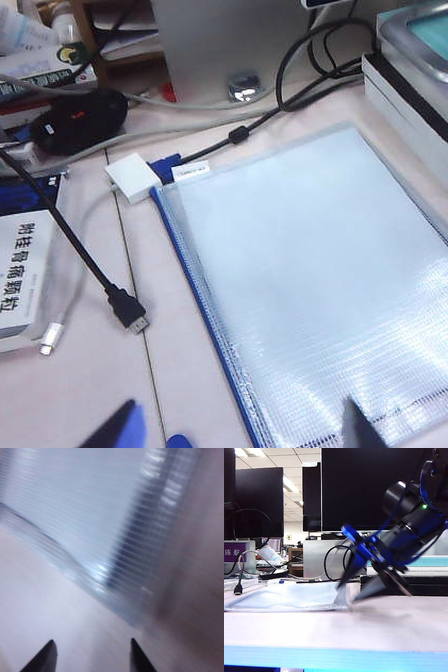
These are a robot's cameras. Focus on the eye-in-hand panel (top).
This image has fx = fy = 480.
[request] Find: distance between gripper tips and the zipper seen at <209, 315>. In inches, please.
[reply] roughly 12.6 in
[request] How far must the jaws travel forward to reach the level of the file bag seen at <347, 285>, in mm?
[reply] roughly 281 mm
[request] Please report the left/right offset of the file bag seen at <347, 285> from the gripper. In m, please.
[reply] right: 0.060 m
